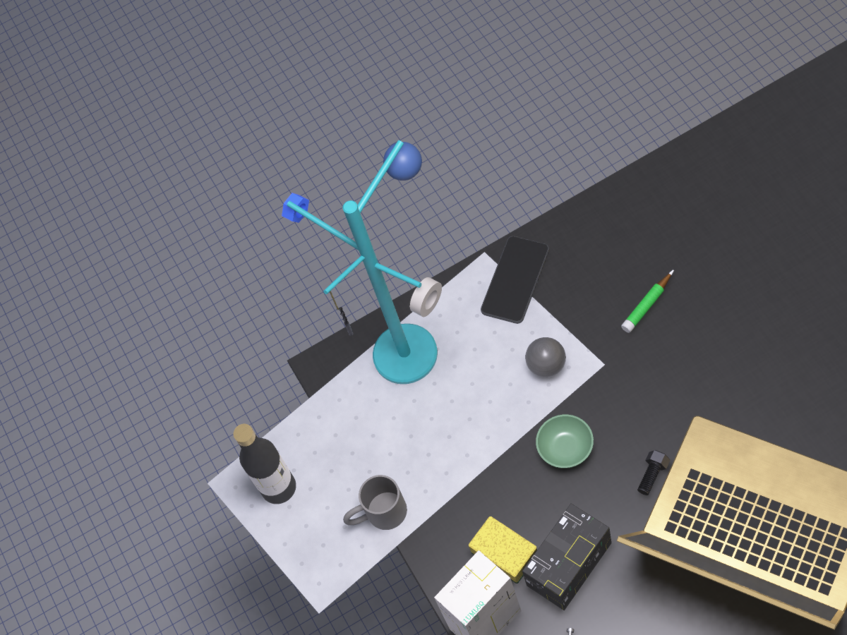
The depth of the bottle at pixel (265, 466) is 2.4m.
The depth of the laptop at pixel (754, 521) is 2.4m.
The depth of the box at pixel (567, 557) is 2.4m.
The depth of the point at (82, 268) is 3.6m.
The depth of the point at (483, 438) is 2.6m.
